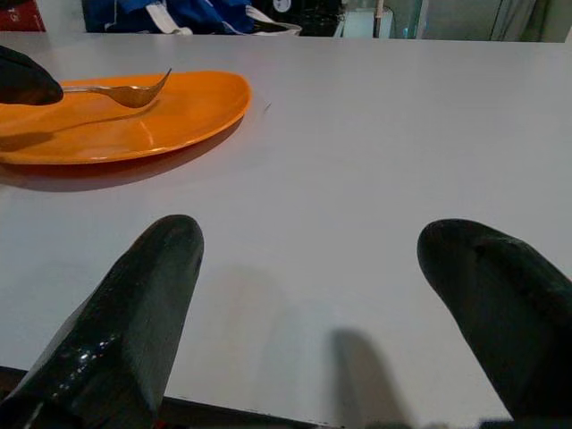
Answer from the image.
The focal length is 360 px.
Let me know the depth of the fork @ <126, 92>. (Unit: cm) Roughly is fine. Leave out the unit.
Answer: 32
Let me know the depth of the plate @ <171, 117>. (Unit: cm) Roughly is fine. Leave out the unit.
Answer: 32
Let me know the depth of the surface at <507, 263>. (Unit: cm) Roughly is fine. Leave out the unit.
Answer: 7
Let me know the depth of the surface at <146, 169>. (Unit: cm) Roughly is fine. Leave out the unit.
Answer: 24
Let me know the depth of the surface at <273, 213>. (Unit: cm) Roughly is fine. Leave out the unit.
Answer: 20
